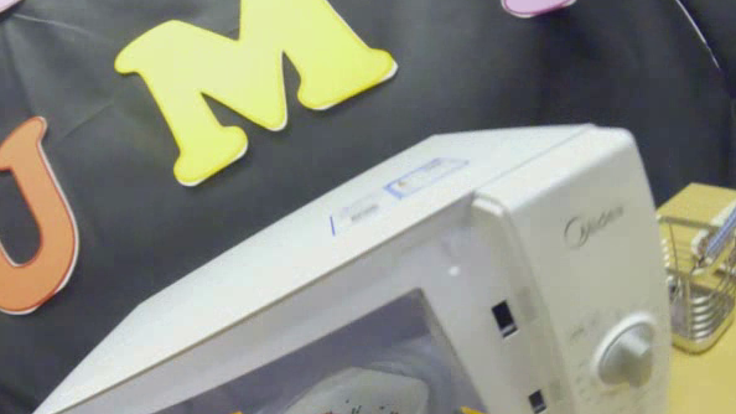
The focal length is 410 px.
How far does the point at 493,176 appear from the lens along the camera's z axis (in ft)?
0.603

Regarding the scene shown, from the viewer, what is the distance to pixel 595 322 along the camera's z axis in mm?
162

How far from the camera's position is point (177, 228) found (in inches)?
20.81

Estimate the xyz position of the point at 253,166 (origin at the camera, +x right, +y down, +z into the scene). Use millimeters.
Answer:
(-159, -67, 541)

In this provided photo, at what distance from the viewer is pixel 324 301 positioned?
0.565ft

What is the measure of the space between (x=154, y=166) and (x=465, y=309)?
50.3 centimetres

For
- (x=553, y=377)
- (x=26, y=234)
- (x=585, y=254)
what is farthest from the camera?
(x=26, y=234)

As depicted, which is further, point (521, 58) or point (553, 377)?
point (521, 58)

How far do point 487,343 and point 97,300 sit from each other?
0.599 meters

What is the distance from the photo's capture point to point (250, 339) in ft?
0.558

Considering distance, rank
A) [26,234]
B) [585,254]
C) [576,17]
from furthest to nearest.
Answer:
[576,17]
[26,234]
[585,254]

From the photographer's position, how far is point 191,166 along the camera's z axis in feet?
1.723

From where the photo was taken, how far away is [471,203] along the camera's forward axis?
175 mm

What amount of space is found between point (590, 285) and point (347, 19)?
0.552 m

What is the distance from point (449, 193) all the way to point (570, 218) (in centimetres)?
6.1

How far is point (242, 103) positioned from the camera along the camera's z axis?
1.754 feet

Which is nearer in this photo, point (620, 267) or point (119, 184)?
point (620, 267)

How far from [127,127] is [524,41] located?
638 millimetres

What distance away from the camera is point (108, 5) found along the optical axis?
1.561ft

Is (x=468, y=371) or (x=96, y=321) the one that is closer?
(x=468, y=371)

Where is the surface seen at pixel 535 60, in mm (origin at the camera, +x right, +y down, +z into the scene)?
(276, -282, 574)

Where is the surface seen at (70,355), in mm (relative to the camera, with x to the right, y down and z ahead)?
(-528, 276, 509)

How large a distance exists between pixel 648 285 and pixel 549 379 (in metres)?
0.082
